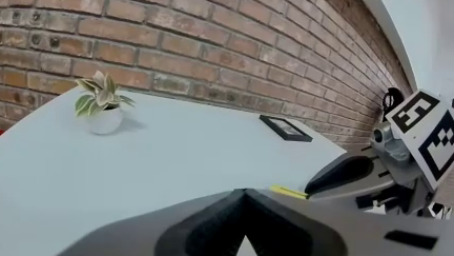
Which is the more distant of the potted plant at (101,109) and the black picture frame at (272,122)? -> the black picture frame
